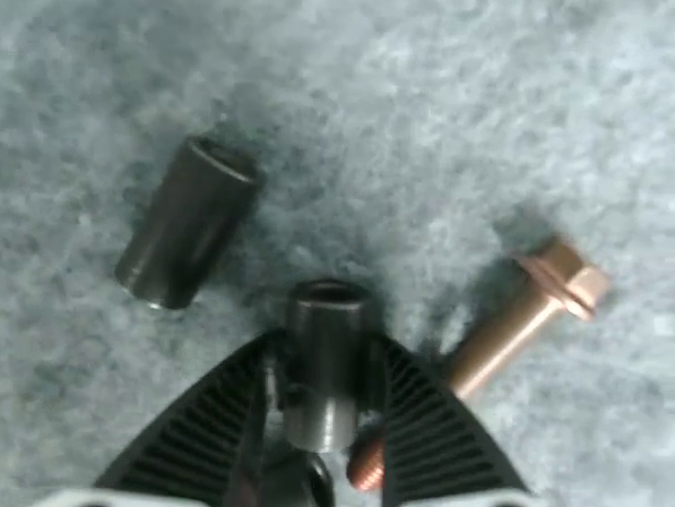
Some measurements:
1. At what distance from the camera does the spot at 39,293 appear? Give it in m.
0.124 metres
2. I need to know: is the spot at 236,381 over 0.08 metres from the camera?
yes
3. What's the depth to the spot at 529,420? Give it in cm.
12.0 centimetres
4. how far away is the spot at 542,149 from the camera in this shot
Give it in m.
0.107 metres
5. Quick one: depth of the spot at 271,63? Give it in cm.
10.8 centimetres
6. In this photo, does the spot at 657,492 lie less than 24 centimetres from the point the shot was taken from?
yes
